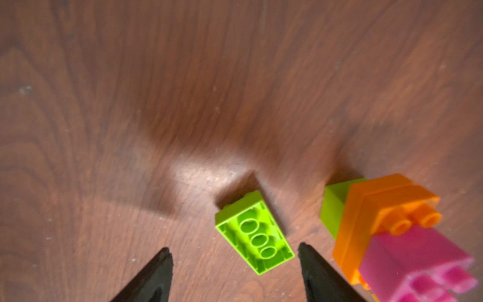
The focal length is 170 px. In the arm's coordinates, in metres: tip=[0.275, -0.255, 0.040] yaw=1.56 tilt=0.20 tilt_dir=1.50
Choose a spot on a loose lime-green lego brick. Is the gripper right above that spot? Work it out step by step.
Loose lime-green lego brick: at (254, 232)
Where the gripper would land: (233, 225)
Error right in the image ≈ 0.015 m
Error up in the image ≈ -0.011 m
Image right, in the arm's axes = (cos(yaw), sin(yaw)) = (cos(1.56), sin(1.56)) = (0.011, 1.000)
Image up, in the arm's axes = (-sin(yaw), cos(yaw)) = (-1.000, 0.011)
Move = error right × image right + error up × image up = 0.015 × (0.011, 1.000) + (-0.011) × (-1.000, 0.011) = (0.011, 0.015) m
Goal = tip + move = (0.275, -0.255) + (0.011, 0.015) = (0.286, -0.240) m
Length of the move = √(0.011² + 0.015²) = 0.019 m
Lined up (within 0.02 m)? 0.019 < 0.02, so yes
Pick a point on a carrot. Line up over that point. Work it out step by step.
Carrot: at (392, 230)
Where the gripper would land: (233, 225)
Error right in the image ≈ 0.072 m
Error up in the image ≈ 0.021 m, after correcting for the viewing angle (in raw pixels, the point is below the landing spot)
Image right, in the arm's axes = (cos(yaw), sin(yaw)) = (cos(1.56), sin(1.56)) = (0.011, 1.000)
Image up, in the arm's axes = (-sin(yaw), cos(yaw)) = (-1.000, 0.011)
Move = error right × image right + error up × image up = 0.072 × (0.011, 1.000) + 0.021 × (-1.000, 0.011) = (-0.020, 0.072) m
Goal = tip + move = (0.275, -0.255) + (-0.020, 0.072) = (0.255, -0.183) m
Length of the move = √((-0.020)² + 0.072²) = 0.075 m
Lined up already (within 0.02 m)? 0.075 ≥ 0.02, so no
